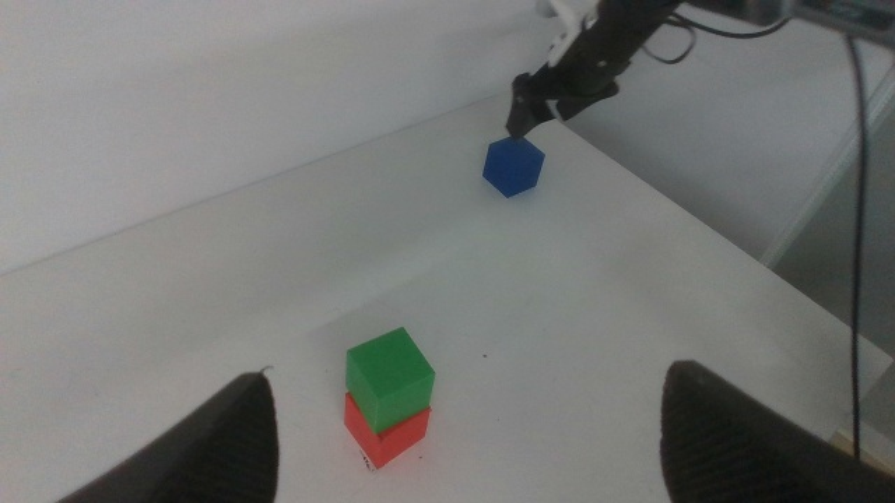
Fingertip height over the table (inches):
15.9
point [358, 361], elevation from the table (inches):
4.5
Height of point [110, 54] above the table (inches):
7.9
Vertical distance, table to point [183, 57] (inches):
7.1
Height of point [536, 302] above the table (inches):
0.0
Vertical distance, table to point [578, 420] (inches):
0.0
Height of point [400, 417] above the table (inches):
2.6
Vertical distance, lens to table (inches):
20.0
